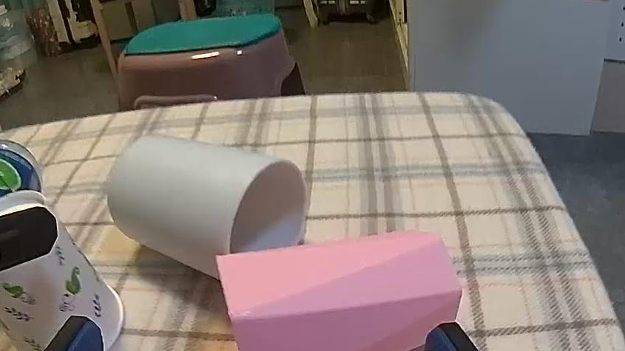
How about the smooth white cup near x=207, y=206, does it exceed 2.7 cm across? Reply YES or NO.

YES

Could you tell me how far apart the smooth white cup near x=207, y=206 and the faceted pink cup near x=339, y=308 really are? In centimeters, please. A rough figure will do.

Around 8 cm

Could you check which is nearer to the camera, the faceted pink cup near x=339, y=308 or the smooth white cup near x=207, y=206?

The faceted pink cup

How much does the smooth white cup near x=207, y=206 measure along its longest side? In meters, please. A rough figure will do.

Around 0.12 m

